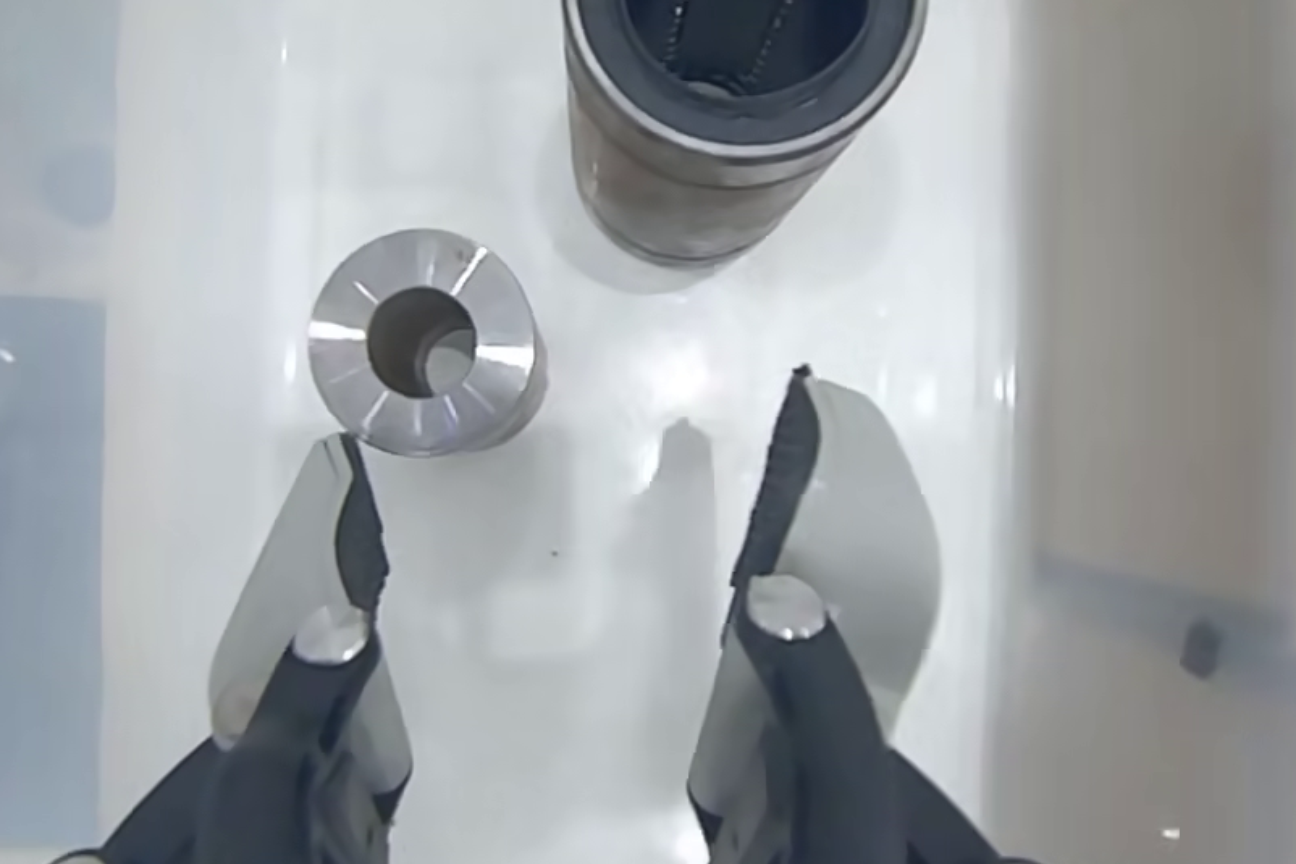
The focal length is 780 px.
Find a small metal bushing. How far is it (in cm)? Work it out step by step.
Pixel: (427, 359)
Edge pixels: (309, 359), (533, 326)
Apparent size = sqrt((533 - 309)^2 + (359 - 326)^2) = 226 px
Actual size ≈ 3.7 cm
Distance = focal length * actual size / apparent size = 780 * 3.7 / 226 = 12.8 cm
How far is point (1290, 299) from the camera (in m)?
0.106
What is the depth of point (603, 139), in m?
0.122
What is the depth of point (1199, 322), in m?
0.124
